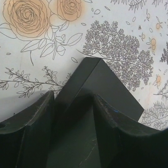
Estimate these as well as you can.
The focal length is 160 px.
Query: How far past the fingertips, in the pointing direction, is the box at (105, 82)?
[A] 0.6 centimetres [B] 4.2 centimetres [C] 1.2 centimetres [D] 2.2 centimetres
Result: [D] 2.2 centimetres
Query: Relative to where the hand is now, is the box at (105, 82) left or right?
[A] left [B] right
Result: [B] right
